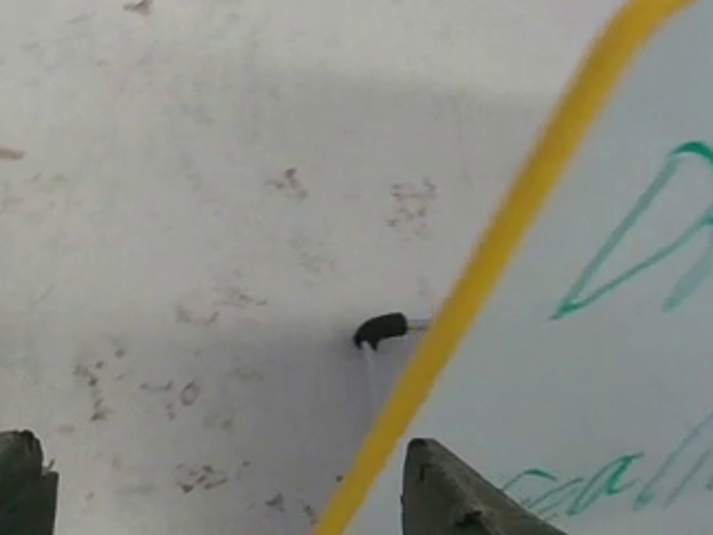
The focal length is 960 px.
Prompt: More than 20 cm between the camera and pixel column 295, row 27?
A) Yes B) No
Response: A) Yes

